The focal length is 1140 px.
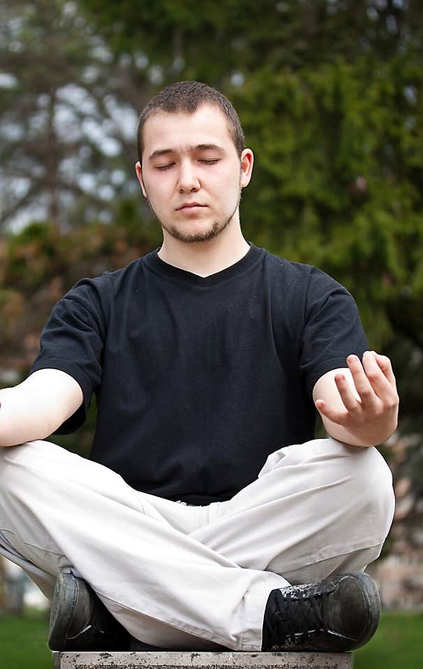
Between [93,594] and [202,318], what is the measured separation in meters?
0.80

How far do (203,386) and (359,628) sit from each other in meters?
0.79

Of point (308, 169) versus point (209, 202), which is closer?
point (209, 202)

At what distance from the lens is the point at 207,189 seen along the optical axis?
3043 millimetres

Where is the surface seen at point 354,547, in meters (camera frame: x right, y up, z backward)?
(0.34, -0.51, -2.73)

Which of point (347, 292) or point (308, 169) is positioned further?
point (308, 169)

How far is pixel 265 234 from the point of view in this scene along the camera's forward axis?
8598 mm

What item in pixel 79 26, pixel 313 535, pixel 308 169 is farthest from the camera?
pixel 79 26

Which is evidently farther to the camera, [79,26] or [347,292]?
[79,26]

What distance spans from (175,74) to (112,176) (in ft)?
29.3

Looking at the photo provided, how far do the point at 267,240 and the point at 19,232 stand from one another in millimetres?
2802

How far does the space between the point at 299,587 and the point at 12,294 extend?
7.71m

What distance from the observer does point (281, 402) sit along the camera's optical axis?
3005mm

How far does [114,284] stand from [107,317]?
0.13 meters

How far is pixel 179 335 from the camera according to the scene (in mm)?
3056

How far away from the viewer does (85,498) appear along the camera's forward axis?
2.71 metres

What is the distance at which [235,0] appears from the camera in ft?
31.8

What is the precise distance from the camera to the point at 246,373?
9.86ft

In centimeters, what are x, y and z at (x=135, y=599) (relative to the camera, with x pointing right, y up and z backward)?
(-18, -62, -268)

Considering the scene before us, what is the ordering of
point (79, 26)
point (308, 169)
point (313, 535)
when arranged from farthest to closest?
point (79, 26)
point (308, 169)
point (313, 535)

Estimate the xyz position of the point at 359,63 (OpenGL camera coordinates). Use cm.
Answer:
(114, 208, -890)

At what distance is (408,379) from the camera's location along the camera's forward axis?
467 inches

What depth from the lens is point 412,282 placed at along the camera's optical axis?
863cm
